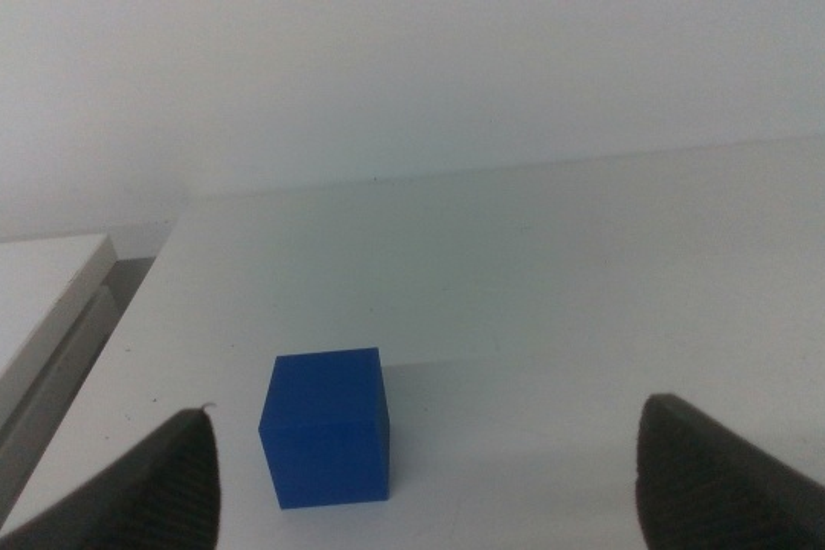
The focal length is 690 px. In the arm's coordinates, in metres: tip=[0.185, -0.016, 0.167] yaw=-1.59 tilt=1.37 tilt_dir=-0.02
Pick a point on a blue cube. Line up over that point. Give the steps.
Blue cube: at (324, 411)
Where the gripper would land: below the picture
Gap right in the picture ≈ -0.044 m
Gap up in the picture ≈ 0.131 m
Picture right, in the arm's axes = (cos(yaw), sin(yaw)) = (cos(-1.59), sin(-1.59)) = (-0.019, -1.000)
Picture up, in the arm's axes = (-sin(yaw), cos(yaw)) = (1.000, -0.019)
Move = gap right · picture right + gap up · picture up = -0.044 · (-0.019, -1.000) + 0.131 · (1.000, -0.019) = (0.132, 0.042) m
Goal = tip + move = (0.185, -0.016) + (0.132, 0.042) = (0.317, 0.026) m
Distance to move = √(0.132² + 0.042²) = 0.139 m
Lined up before moving (within 0.02 m)? 0.139 ≥ 0.02, so no
